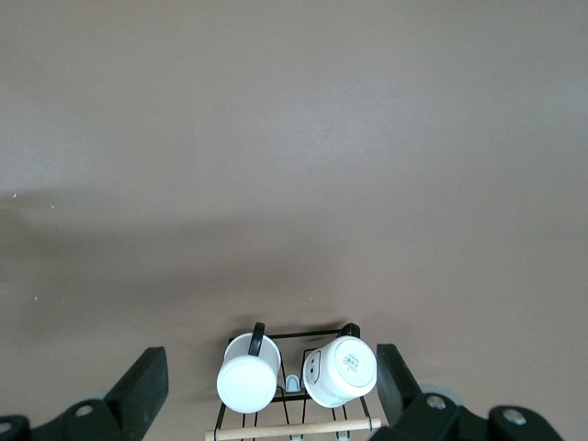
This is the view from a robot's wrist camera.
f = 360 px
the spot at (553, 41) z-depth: 586 mm
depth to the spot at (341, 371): 522 mm
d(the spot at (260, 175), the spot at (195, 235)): 157 mm
